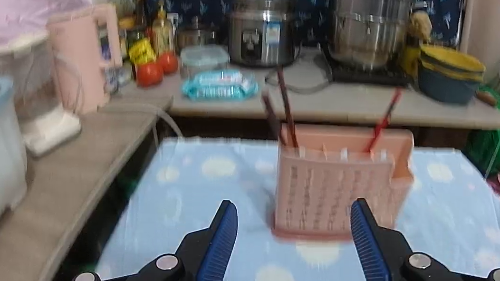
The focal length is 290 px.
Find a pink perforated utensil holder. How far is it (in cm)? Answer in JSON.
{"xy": [322, 177], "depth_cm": 34.0}
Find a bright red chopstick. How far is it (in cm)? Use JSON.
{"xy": [375, 136], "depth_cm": 38.4}
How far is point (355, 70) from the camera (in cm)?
91.1
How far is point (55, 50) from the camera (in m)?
0.479
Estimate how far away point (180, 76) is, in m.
0.892
